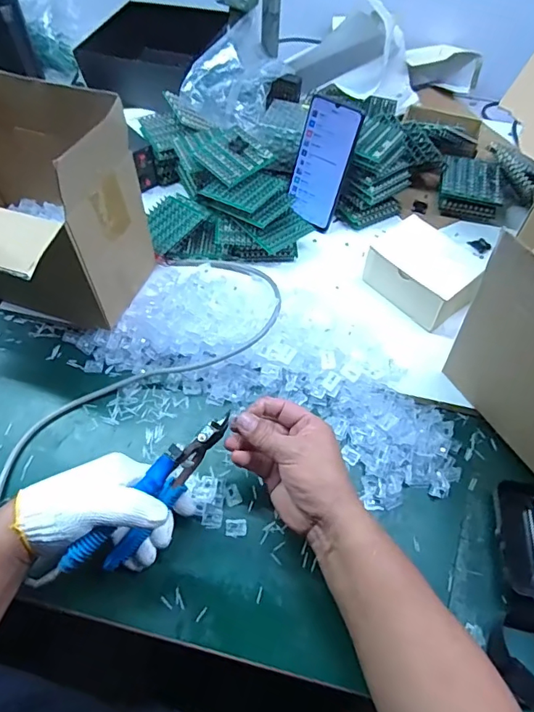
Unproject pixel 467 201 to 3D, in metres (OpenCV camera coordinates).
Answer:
(0.287, -0.221, 0.703)

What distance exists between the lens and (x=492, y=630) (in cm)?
44.2

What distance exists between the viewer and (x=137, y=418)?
0.559m

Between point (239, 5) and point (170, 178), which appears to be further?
point (170, 178)

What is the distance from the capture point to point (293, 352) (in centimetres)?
56.7

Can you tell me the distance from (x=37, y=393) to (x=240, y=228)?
0.326m

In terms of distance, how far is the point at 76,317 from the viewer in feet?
2.286

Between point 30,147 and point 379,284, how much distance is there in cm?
45.6

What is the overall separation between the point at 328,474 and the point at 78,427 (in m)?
0.297

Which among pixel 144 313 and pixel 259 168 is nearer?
pixel 144 313

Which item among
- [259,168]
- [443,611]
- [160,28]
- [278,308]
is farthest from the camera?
[160,28]

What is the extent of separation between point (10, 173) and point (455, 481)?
0.649 metres

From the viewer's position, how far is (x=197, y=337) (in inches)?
22.58

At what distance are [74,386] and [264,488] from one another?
25.7 cm

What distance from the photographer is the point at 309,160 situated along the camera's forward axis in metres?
0.672

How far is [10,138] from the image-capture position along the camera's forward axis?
584 millimetres

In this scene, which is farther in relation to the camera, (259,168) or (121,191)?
(259,168)

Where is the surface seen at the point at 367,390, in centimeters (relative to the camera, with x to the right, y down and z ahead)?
(11.4, 3.9, 55.6)

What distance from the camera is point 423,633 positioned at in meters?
0.382

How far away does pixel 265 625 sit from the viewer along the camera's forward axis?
45.7 centimetres

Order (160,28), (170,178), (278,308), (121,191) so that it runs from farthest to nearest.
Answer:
(160,28)
(170,178)
(278,308)
(121,191)

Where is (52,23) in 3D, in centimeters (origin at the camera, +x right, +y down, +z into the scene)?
(-38.6, -59.8, 88.2)

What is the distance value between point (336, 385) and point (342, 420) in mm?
39
